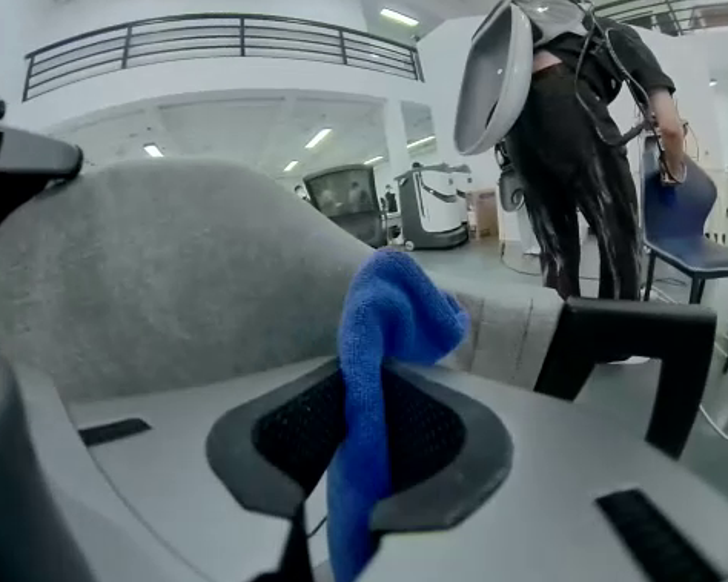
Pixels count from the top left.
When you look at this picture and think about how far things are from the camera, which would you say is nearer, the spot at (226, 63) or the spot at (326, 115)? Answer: The spot at (226, 63).
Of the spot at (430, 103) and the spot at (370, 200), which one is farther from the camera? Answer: The spot at (430, 103).
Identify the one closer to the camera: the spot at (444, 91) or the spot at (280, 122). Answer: The spot at (444, 91).
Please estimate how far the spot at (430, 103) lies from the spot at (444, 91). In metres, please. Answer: Approx. 0.38 m.
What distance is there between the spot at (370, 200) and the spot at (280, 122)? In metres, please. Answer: Approx. 3.56 m.
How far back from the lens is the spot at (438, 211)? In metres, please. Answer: Approx. 2.70 m.
